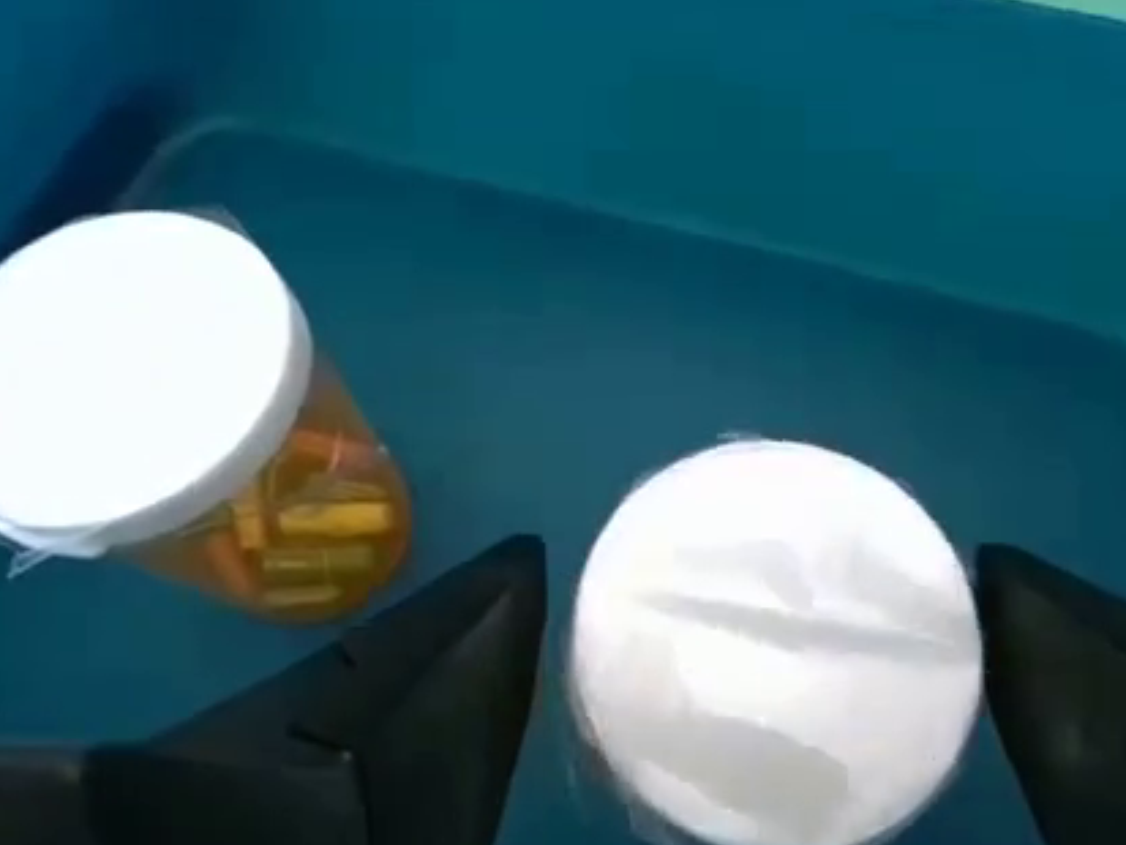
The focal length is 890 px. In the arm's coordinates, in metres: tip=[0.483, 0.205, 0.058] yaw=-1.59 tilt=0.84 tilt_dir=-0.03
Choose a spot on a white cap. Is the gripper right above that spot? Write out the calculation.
White cap: pixel (772, 641)
Going straight down, the gripper lands at: (762, 586)
Gap right in the picture ~ -0.001 m
Gap up in the picture ~ -0.011 m
Picture right, in the arm's axes = (cos(yaw), sin(yaw)) = (cos(-1.59), sin(-1.59)) = (-0.019, -1.000)
Picture up, in the arm's axes = (-sin(yaw), cos(yaw)) = (1.000, -0.019)
Move = gap right * picture right + gap up * picture up = -0.001 * (-0.019, -1.000) + (-0.011) * (1.000, -0.019) = (-0.011, 0.001) m
New position = tip + move = (0.483, 0.205) + (-0.011, 0.001) = (0.472, 0.206) m
Distance to move = sqrt((-0.011)**2 + 0.001**2) = 0.011 m
Lined up (within 0.02 m)? 0.011 < 0.02, so yes
